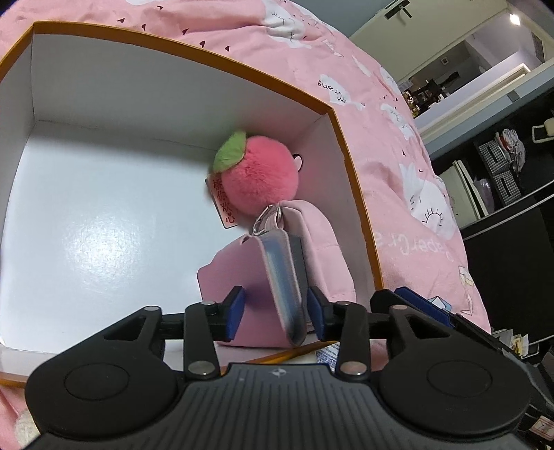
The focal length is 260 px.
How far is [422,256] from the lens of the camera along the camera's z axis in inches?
10.85

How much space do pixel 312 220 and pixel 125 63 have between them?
0.21m

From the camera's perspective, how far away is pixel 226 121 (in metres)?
0.24

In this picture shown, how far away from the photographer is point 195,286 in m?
0.22

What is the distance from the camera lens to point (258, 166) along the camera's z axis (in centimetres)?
23.6

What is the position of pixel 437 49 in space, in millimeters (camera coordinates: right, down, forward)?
(1505, -1714, 1621)

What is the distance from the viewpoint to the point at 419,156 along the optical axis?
74.6 cm

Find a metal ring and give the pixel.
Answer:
(264, 217)

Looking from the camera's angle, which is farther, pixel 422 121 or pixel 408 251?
pixel 422 121

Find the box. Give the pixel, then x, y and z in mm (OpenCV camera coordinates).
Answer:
[167, 86], at (-95, -124, 182)

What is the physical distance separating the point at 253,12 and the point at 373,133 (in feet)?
1.26

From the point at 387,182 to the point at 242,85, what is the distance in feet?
0.82

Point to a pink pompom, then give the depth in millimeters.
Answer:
(258,172), 235 millimeters

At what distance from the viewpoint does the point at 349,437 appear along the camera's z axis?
38mm

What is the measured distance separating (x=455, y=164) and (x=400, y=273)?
6.748 feet

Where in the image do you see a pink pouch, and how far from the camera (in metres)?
(321, 242), 0.212 metres

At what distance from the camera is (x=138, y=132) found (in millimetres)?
224

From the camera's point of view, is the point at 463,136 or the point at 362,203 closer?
the point at 362,203

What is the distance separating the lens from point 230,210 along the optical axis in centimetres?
26.5

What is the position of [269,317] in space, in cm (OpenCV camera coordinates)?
(-0.5, 5.0, 14.4)

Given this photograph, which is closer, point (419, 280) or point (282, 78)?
point (419, 280)

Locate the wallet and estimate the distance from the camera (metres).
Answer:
[284,277], 0.148 metres
